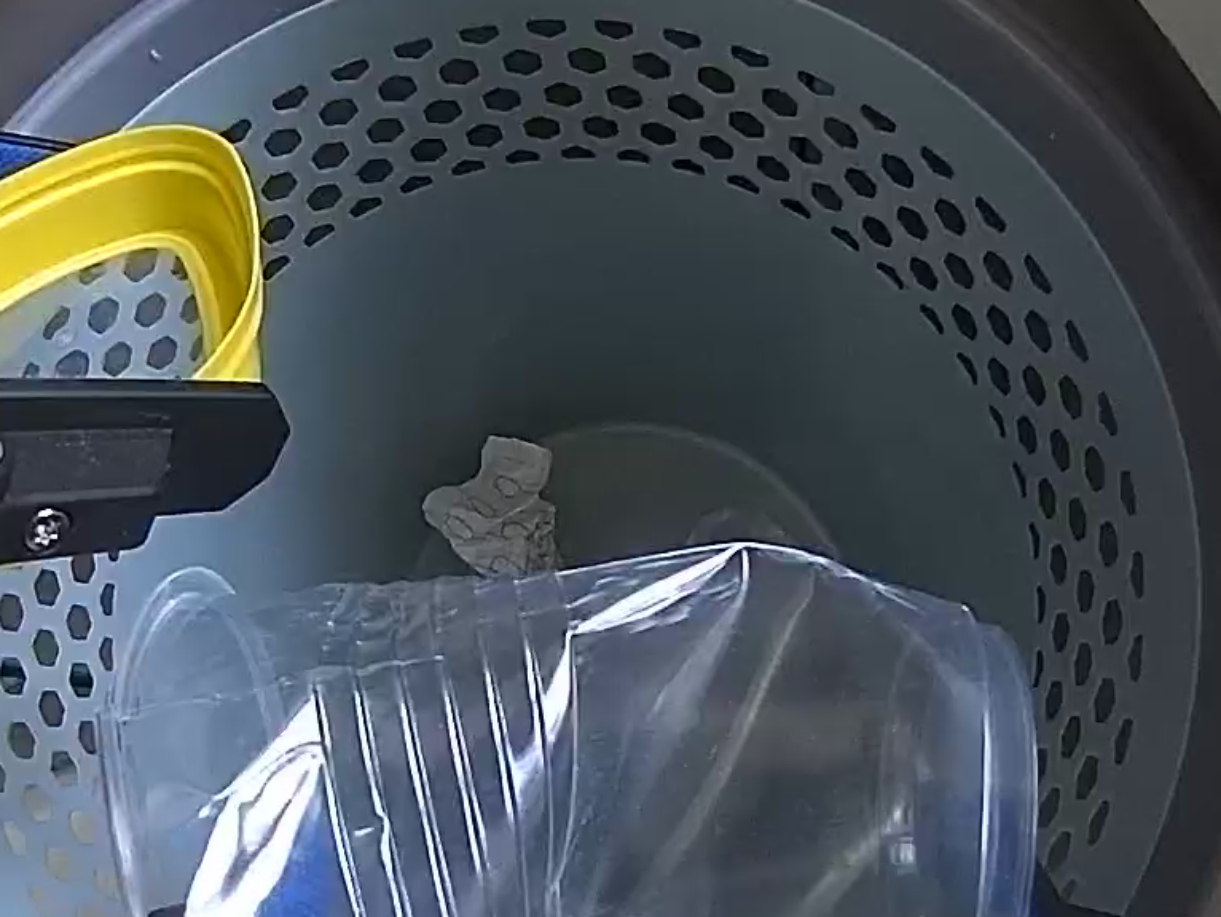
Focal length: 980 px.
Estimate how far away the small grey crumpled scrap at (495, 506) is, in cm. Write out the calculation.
True size ≈ 4.9 cm
Edge pixels: (423, 513), (551, 502)
Apparent size = √((551 - 423)² + (513 - 502)²) = 128 px
Distance from the camera = focal length · true size / apparent size = 980 · 4.9 / 128 = 37.5 cm
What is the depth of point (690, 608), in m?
0.095
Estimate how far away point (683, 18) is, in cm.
17.2
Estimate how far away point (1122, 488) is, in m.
0.159
